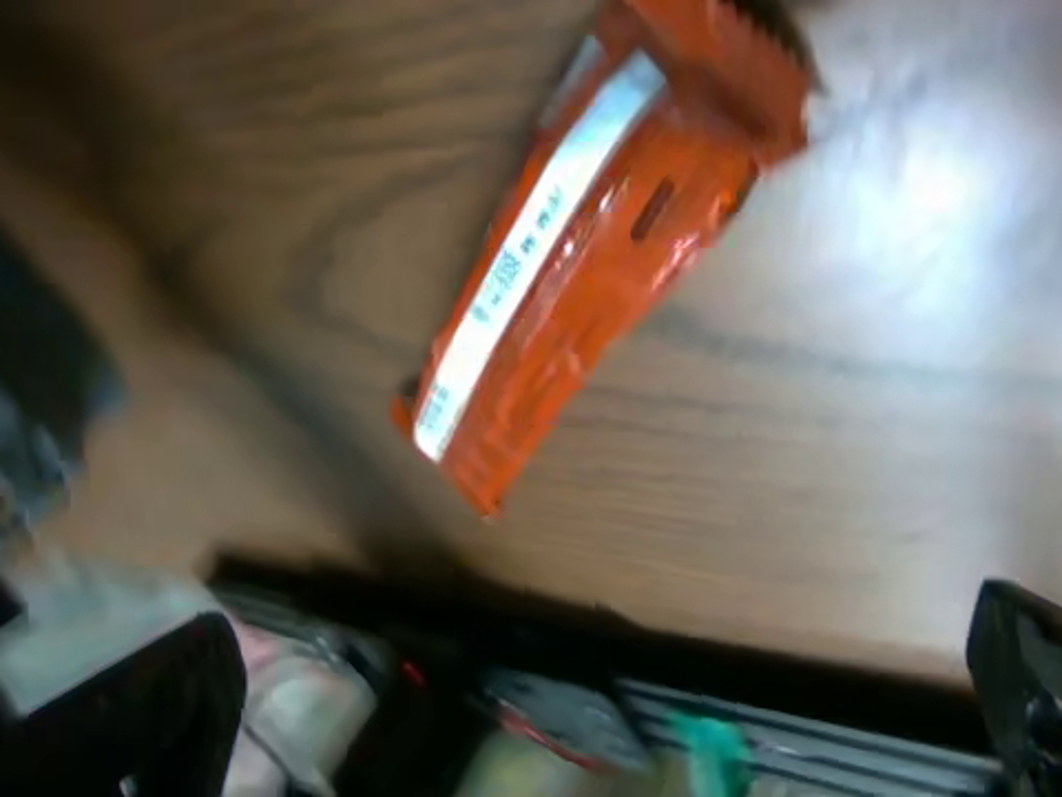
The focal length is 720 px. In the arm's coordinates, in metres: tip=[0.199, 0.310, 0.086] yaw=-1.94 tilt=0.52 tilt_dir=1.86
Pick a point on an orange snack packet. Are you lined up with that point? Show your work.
Orange snack packet: at (671, 120)
Spot straight below the gripper: (773, 282)
Error right in the picture ≈ -0.019 m
Error up in the picture ≈ 0.041 m
Picture right, in the arm's axes = (cos(yaw), sin(yaw)) = (cos(-1.94), sin(-1.94)) = (-0.361, -0.933)
Picture up, in the arm's axes = (-sin(yaw), cos(yaw)) = (0.933, -0.361)
Move = error right × picture right + error up × picture up = -0.019 × (-0.361, -0.933) + 0.041 × (0.933, -0.361) = (0.045, 0.003) m
Target = tip + move = (0.199, 0.310) + (0.045, 0.003) = (0.244, 0.313) m
Length of the move = √(0.045² + 0.003²) = 0.045 m
Lined up (within 0.02 m)? 0.045 ≥ 0.02, so no
